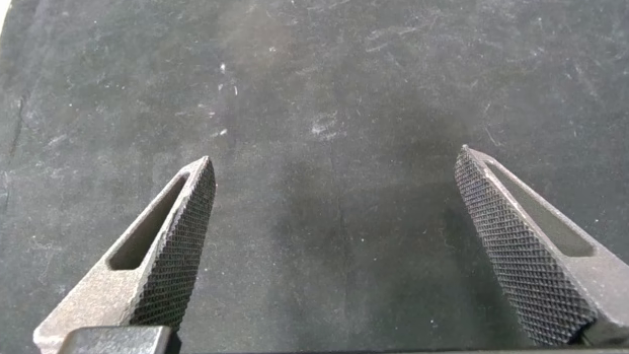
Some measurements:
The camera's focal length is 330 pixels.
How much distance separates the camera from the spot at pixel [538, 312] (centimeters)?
Depth: 8.1 cm.
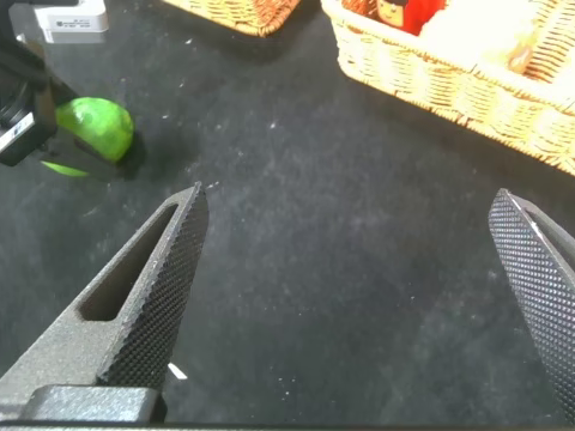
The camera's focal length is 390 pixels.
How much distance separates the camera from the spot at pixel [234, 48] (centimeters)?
Depth: 39.5 cm.
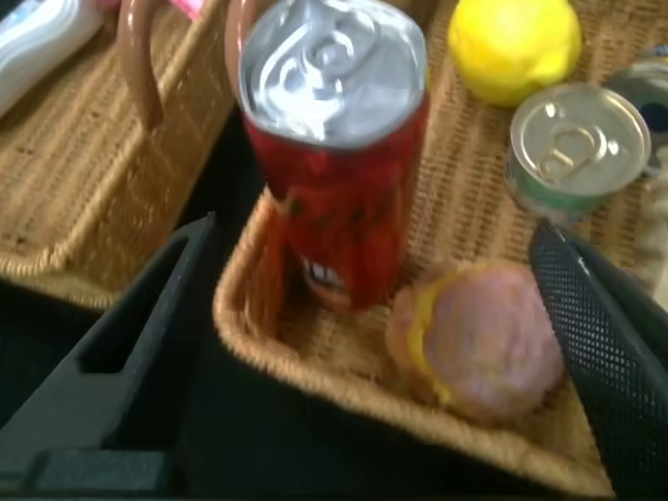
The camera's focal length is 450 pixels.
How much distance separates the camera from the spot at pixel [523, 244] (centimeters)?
Depth: 24.9 cm.
